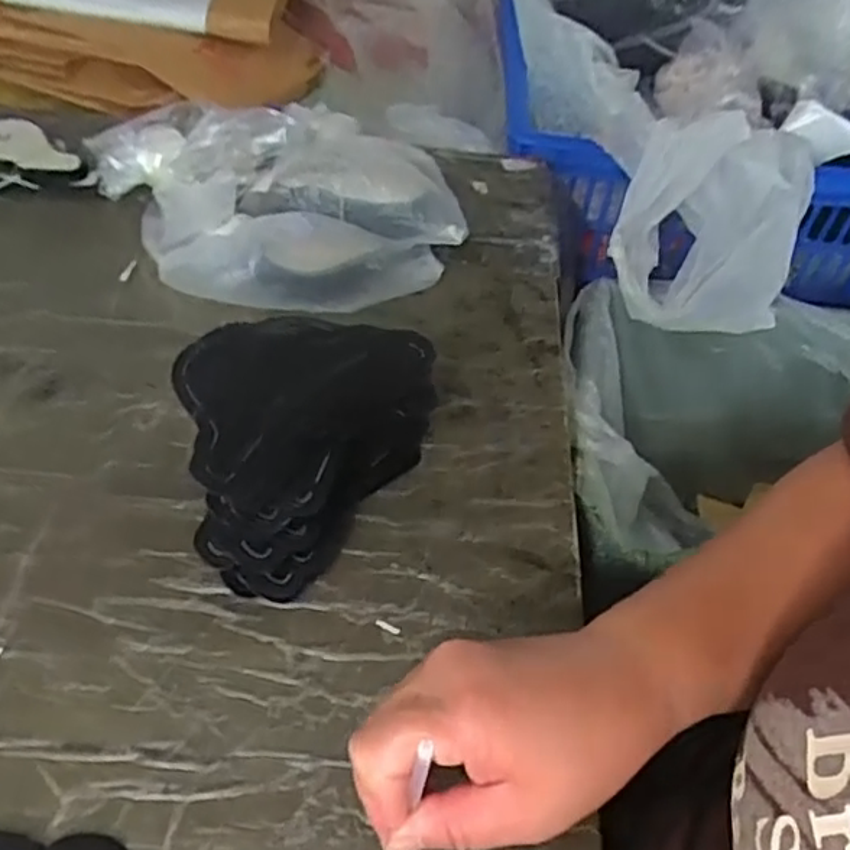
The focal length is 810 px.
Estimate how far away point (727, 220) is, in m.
0.668
